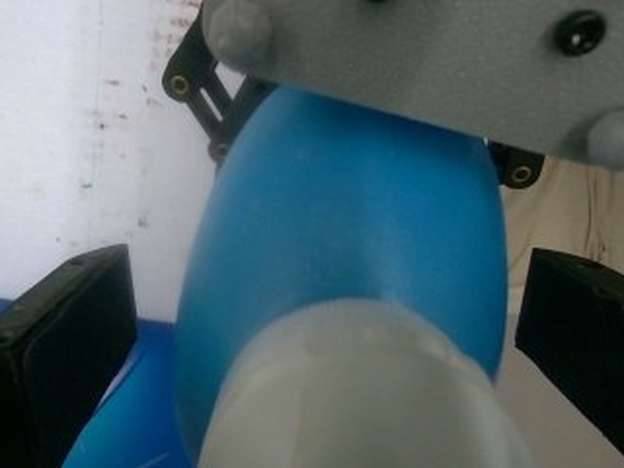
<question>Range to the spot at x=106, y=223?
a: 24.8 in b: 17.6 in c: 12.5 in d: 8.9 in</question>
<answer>c</answer>
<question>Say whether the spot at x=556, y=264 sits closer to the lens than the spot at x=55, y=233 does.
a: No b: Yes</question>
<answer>b</answer>
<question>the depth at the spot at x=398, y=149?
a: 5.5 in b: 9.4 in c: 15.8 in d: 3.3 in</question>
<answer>d</answer>
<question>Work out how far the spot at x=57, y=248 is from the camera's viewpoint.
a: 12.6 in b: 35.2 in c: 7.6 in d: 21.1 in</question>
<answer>a</answer>
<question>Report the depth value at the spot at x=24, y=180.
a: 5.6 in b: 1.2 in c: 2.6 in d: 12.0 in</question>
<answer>d</answer>
